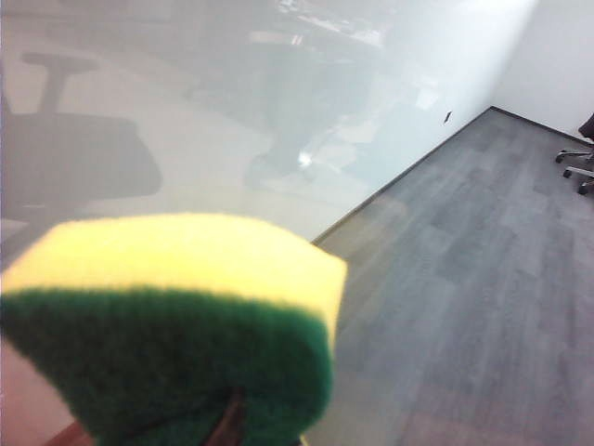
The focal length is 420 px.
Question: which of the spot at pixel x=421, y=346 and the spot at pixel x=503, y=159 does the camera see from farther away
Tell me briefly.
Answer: The spot at pixel x=503, y=159, by depth.

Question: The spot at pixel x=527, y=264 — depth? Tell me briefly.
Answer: It's about 2.4 meters away.

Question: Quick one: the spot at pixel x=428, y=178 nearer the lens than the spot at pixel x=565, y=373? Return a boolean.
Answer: false

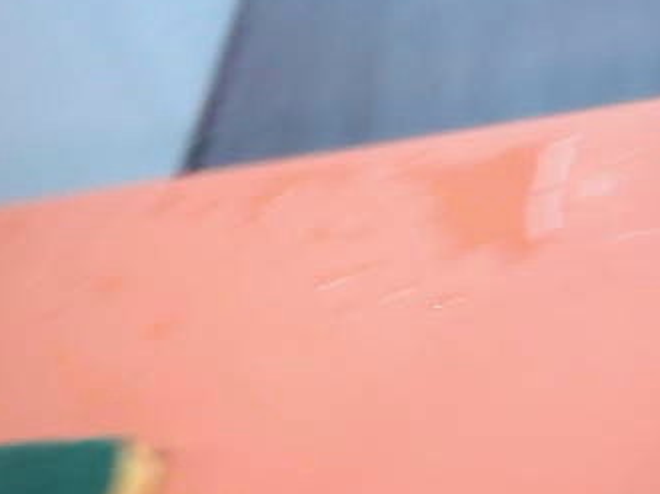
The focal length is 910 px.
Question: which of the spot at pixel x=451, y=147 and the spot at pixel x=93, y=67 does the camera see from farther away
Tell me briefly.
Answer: The spot at pixel x=93, y=67, by depth.

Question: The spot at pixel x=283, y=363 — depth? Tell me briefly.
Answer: It's about 0.4 meters away.

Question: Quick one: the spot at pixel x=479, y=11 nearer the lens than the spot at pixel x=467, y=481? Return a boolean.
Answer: false

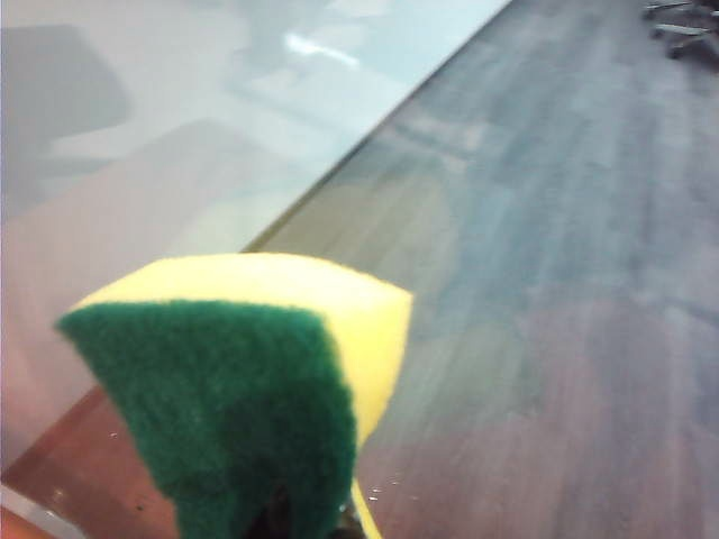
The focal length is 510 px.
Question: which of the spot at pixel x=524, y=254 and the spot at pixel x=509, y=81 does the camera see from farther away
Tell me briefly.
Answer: The spot at pixel x=509, y=81, by depth.

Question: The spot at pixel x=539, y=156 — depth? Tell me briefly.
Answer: It's about 2.4 meters away.

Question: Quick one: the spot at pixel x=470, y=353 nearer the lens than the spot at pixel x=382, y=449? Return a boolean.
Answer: false

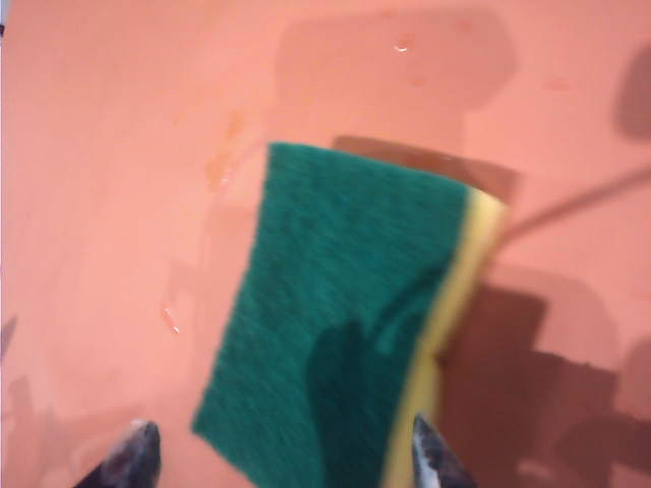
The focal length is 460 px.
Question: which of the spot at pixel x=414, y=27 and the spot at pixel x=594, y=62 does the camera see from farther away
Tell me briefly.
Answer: The spot at pixel x=414, y=27, by depth.

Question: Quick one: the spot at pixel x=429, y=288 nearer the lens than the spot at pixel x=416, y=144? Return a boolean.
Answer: true

